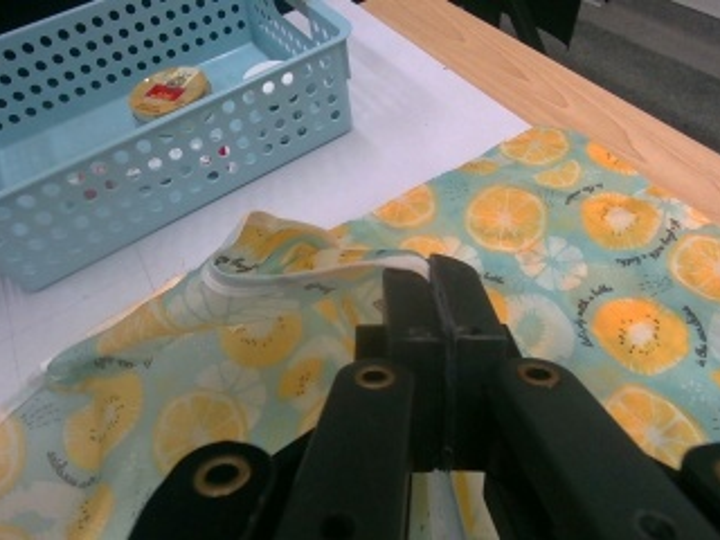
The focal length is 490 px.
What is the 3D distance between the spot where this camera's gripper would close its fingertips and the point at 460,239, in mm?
208

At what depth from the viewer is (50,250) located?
328mm

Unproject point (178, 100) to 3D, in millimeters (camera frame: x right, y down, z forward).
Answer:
(-152, -143, 416)

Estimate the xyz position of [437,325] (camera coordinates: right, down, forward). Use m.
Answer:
(0.014, 0.010, 0.087)

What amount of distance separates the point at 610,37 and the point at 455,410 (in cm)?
173.4

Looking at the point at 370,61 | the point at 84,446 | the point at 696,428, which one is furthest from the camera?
the point at 370,61

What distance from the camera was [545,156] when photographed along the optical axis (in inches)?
13.34

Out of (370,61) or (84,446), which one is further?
(370,61)

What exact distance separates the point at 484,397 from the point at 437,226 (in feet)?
0.816

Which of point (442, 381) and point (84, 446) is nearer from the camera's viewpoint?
point (442, 381)

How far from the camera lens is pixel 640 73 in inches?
52.81

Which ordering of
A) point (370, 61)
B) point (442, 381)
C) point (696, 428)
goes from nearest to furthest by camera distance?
point (442, 381)
point (696, 428)
point (370, 61)

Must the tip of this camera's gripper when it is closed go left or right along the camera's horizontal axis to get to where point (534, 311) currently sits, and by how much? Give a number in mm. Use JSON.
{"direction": "right", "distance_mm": 86}

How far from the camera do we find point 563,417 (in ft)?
0.200

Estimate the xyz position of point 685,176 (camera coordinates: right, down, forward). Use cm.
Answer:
(23.6, -6.8, 34.2)

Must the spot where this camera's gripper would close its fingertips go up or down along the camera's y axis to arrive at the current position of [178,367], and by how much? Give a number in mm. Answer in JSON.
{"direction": "down", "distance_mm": 45}

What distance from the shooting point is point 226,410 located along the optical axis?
0.263 metres

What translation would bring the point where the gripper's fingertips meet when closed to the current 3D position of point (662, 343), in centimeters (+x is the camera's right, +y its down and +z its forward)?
(14.7, 3.2, 13.9)

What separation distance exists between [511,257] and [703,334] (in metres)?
0.109

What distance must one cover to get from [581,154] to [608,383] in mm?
168

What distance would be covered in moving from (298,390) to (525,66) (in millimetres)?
369

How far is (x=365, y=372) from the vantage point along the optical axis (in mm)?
73

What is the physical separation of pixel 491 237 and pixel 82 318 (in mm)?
273

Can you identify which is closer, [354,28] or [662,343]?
[662,343]

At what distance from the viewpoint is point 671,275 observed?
27.1 centimetres

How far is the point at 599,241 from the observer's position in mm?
293

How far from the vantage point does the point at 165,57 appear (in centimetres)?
47.2
